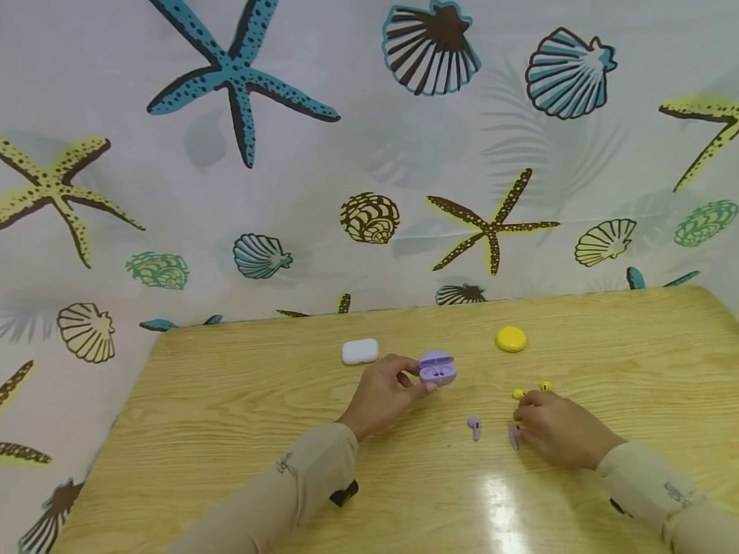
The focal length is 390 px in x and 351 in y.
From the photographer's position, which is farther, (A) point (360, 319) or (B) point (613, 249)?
(A) point (360, 319)

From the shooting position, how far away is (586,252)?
58.4cm

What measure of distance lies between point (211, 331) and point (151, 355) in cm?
10.1

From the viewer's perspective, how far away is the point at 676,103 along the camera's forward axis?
0.404 meters

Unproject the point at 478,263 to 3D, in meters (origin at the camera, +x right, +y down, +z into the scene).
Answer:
(0.176, -0.024, 0.606)

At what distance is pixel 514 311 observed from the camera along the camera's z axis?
65.9 centimetres

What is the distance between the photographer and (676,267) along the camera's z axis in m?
0.614

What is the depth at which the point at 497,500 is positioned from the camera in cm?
45.2

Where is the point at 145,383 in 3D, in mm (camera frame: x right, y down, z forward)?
(-351, 187, 658)

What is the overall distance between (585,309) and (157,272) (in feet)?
2.323

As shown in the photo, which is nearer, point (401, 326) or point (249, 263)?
point (249, 263)

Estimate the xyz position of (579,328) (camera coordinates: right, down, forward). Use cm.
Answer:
(35.0, 9.6, 60.9)

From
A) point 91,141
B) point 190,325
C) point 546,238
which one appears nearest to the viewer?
point 91,141

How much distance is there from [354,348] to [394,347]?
66 millimetres

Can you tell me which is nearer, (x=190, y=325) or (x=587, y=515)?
(x=587, y=515)

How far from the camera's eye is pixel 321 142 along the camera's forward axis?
0.441 metres

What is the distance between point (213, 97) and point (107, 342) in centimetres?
43.1

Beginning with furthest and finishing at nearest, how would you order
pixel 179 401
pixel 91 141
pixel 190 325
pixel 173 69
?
pixel 190 325
pixel 179 401
pixel 91 141
pixel 173 69

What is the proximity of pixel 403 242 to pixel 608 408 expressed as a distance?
0.391m

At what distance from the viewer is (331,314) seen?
2.352 ft

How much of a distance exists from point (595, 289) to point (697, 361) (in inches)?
7.54

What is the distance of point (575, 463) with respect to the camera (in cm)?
41.3

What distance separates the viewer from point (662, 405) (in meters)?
0.497
